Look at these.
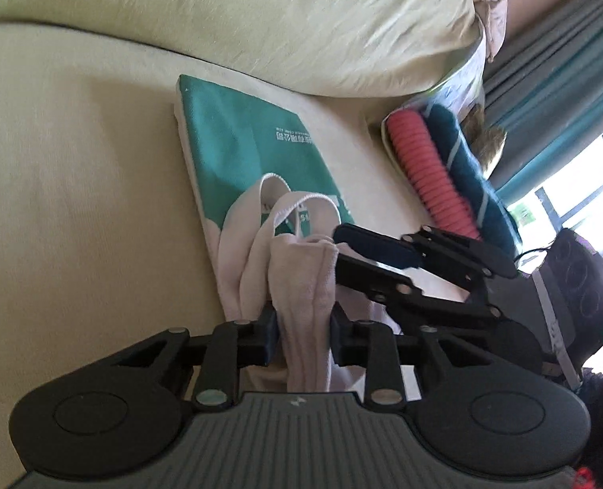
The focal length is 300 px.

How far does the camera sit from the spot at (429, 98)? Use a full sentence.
Seen from the camera, the spot at (429, 98) lies at a depth of 61.4 cm.
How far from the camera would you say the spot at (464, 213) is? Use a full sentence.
The depth at the spot at (464, 213) is 60.3 cm.
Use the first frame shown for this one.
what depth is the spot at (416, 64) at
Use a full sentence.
The picture puts the spot at (416, 64) at a depth of 50.4 cm.
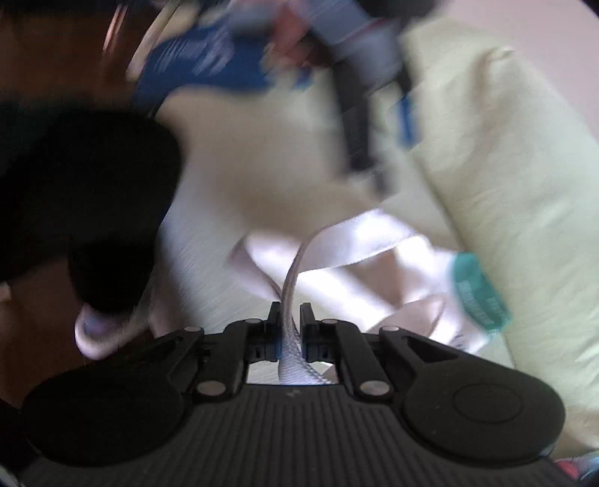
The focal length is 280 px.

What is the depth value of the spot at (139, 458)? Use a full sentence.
The camera's distance to the spot at (139, 458) comes out to 3.3 cm.
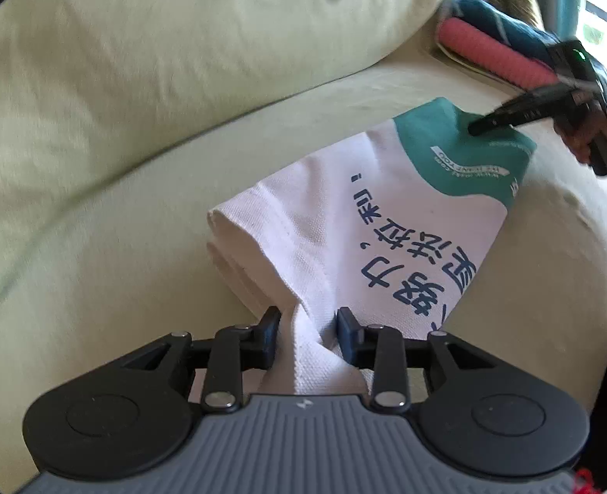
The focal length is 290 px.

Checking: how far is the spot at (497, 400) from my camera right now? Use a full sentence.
The spot at (497, 400) sits 5.0 cm from the camera.
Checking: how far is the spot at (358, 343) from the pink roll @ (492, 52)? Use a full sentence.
Taking depth into account, the spot at (358, 343) and the pink roll @ (492, 52) are 68.4 cm apart.
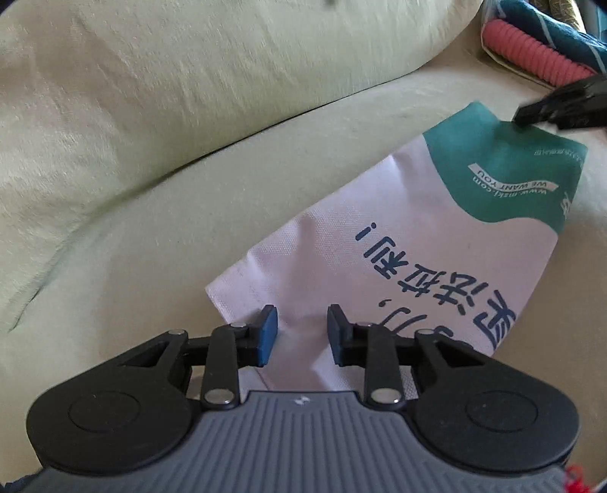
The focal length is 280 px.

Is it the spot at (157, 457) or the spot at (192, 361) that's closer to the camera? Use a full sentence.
Between the spot at (157, 457) and the spot at (192, 361), the one that comes first in depth is the spot at (157, 457).
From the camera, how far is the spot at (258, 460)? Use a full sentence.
The depth of the spot at (258, 460) is 4.1 cm.
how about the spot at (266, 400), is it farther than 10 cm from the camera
No.
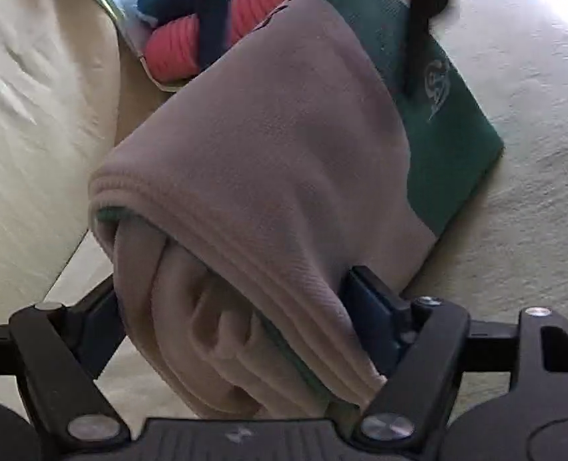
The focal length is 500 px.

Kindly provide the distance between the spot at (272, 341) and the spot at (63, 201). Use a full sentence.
Taking depth into account, the spot at (272, 341) and the spot at (63, 201) are 51.7 cm apart.
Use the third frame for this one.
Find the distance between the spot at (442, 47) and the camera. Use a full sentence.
The camera sees the spot at (442, 47) at a depth of 48.4 cm.
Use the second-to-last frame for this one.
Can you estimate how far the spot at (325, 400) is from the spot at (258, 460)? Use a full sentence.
From the spot at (258, 460) to the spot at (325, 400) it is 2.3 cm.
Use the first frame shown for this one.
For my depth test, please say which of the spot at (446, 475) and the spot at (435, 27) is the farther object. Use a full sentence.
Of the two, the spot at (446, 475) and the spot at (435, 27), the farther is the spot at (435, 27).
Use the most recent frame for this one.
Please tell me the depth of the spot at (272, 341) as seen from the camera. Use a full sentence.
From where the picture was taken, the spot at (272, 341) is about 13.2 cm away.
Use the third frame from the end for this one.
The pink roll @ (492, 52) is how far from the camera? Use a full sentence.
The distance from the camera to the pink roll @ (492, 52) is 42.4 cm.
